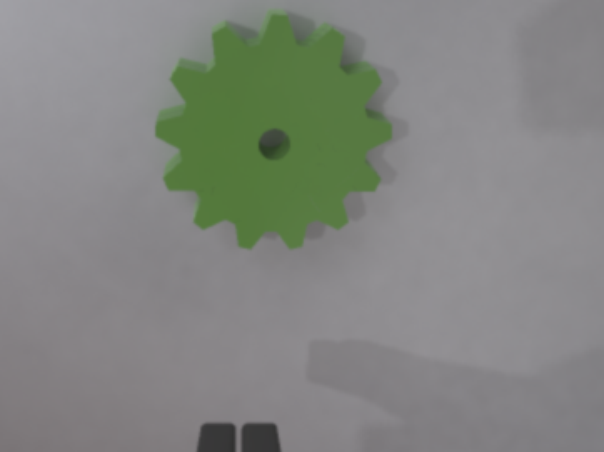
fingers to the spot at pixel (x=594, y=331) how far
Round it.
0.11 m, roughly.

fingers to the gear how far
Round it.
0.07 m, roughly.

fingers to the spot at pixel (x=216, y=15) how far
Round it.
0.09 m, roughly.

